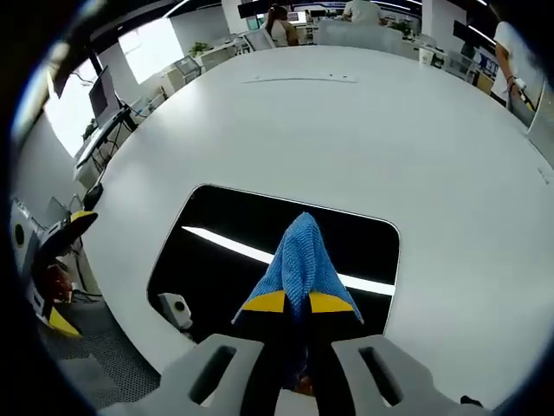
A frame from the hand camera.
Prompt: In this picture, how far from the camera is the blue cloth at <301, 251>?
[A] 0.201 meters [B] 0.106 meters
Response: B

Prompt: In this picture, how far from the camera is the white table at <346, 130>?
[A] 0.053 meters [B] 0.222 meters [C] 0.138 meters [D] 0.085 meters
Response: B

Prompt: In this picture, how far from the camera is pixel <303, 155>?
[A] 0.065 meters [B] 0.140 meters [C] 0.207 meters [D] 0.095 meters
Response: C

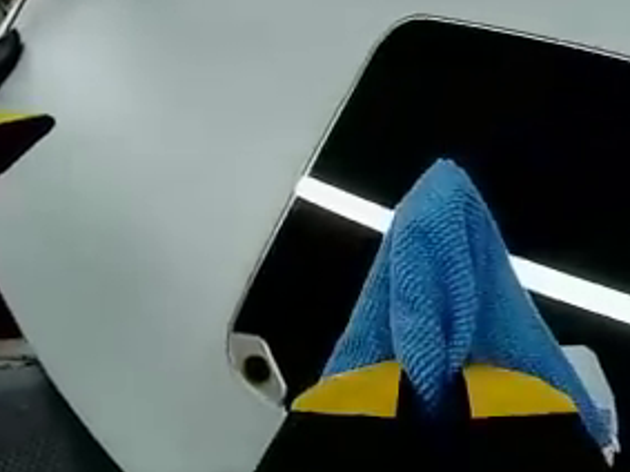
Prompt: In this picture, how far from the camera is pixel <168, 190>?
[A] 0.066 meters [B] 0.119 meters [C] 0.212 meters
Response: C

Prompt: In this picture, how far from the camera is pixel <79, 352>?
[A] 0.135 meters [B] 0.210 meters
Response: B

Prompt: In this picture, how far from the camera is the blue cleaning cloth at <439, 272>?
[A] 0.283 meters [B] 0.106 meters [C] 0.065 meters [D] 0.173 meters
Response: B

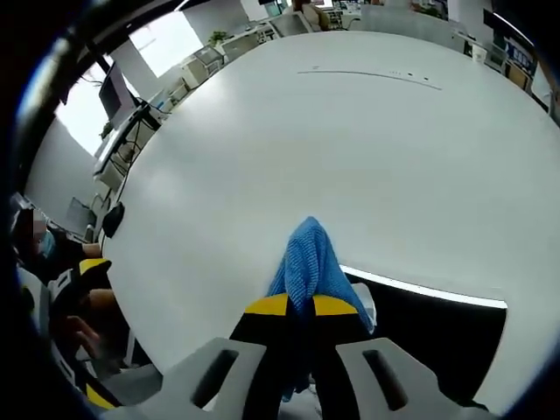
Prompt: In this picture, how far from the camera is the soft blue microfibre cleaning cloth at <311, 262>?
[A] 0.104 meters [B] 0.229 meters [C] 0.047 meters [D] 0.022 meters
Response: A

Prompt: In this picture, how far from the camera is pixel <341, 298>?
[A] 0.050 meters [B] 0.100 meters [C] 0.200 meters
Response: B

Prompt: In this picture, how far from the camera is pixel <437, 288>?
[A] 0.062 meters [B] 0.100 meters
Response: B

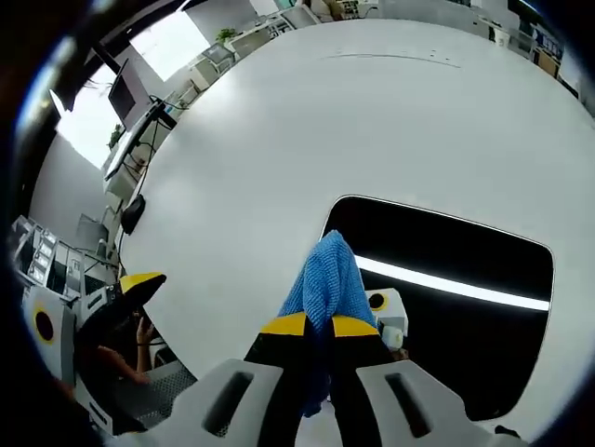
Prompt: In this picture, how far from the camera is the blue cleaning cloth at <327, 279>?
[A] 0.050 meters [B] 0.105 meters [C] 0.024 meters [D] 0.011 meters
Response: B

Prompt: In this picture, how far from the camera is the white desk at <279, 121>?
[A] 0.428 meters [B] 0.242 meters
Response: B

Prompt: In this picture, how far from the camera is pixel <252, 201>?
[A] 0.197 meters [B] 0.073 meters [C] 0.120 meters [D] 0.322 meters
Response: A

